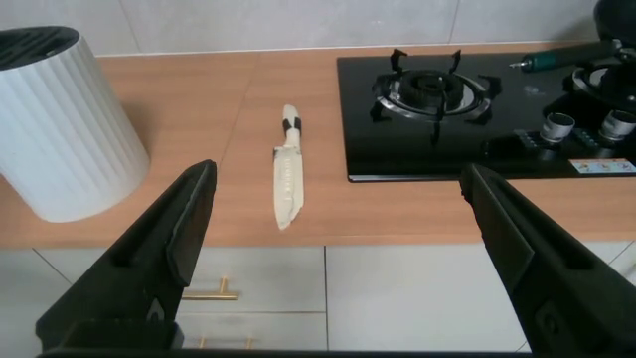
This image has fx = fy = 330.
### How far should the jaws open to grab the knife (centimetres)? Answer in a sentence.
It's about 4.0 cm across.

